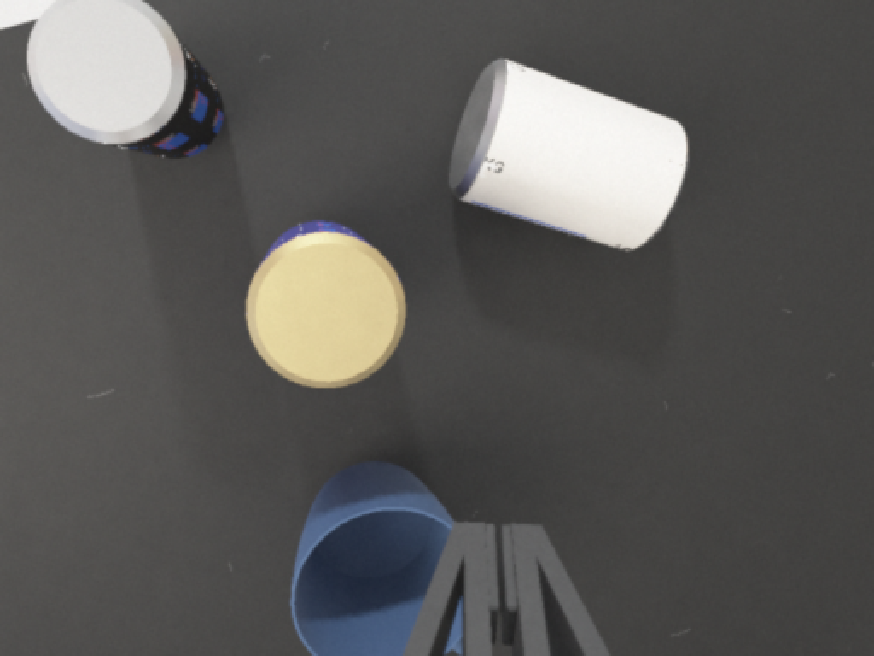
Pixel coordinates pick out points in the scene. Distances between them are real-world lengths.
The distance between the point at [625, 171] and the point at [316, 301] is 17.1cm.
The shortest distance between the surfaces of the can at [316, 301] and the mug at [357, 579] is 7.4cm.
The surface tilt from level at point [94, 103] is 0 deg.
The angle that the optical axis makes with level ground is 75 deg.
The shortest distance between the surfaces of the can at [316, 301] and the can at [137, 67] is 6.0cm.
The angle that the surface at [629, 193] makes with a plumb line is 72 deg.
